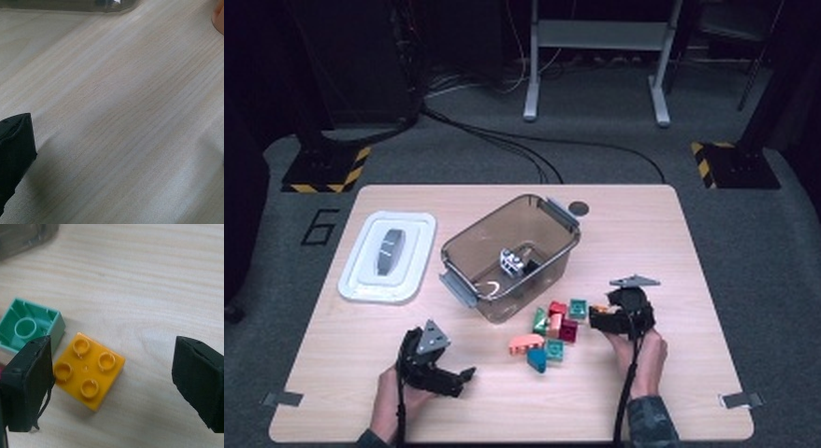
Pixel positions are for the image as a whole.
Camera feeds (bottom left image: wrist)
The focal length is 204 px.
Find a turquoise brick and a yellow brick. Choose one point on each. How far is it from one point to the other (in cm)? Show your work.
Turquoise brick: at (28, 326), depth ~ 12.3 cm
Yellow brick: at (89, 370), depth ~ 10.7 cm
Offset in the image plane ~ 4.4 cm
Depth offset = 12.3 - 10.7 = 1.6 cm
Distance = sqrt(offset in the image plane**2 + depth offset**2) = sqrt(4.4**2 + 1.6**2) = 4.7 cm
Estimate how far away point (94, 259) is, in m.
0.164
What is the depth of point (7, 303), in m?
0.151
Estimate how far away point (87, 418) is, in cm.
11.6
